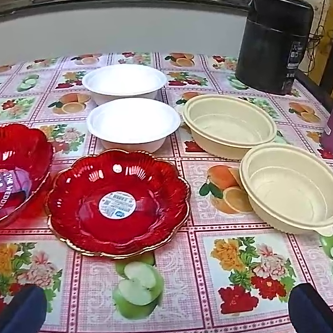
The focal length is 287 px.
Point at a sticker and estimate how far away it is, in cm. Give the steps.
Location: (118, 203)
Edge pixels: (98, 205), (136, 205)
Size in the image = 136 - 98 = 38 px
Actual size ≈ 4.5 cm
Depth = focal length * actual size / size in the image = 287 * 4.5 / 38 = 34.0 cm
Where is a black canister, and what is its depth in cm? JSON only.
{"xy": [275, 42], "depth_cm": 52.4}
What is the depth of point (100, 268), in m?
0.276
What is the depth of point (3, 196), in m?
0.325
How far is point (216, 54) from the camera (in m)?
1.251
